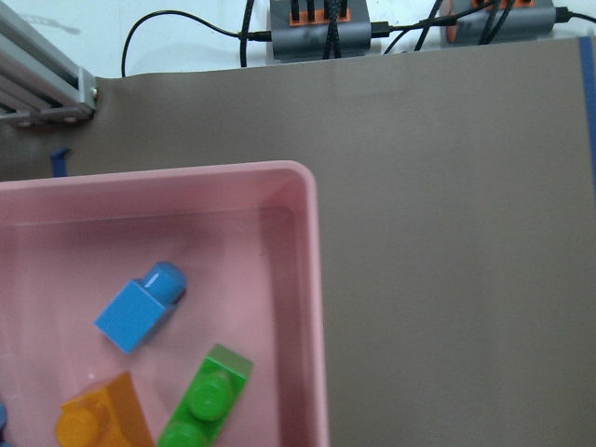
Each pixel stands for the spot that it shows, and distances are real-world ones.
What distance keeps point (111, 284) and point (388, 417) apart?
8.76 inches

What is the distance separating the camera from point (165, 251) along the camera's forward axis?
0.317m

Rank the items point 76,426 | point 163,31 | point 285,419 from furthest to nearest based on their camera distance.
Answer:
point 163,31 > point 285,419 > point 76,426

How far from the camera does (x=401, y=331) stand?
0.312 metres

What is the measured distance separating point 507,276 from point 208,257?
0.219 meters

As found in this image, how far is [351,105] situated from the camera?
0.325 metres

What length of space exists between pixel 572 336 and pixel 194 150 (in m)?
0.309

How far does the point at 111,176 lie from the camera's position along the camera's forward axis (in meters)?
0.220

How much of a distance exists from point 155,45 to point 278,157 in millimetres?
217

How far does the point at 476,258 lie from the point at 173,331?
0.227 m

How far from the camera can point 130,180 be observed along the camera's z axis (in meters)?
0.220

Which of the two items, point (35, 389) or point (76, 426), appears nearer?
point (76, 426)

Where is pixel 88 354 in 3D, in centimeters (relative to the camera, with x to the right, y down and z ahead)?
(-15.2, 9.6, 31.1)

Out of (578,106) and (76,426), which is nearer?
(76,426)

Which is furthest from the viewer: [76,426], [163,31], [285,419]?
[163,31]

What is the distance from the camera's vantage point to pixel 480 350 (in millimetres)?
311

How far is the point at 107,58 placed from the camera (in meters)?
0.435

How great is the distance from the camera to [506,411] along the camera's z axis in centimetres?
30.8

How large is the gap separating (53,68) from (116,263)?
137 millimetres

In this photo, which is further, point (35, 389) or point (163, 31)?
point (163, 31)

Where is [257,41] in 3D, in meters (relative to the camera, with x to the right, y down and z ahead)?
(-0.041, -0.178, 0.425)

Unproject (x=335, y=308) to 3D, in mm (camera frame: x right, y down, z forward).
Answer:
(27, 63, 313)

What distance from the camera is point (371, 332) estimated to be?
312mm
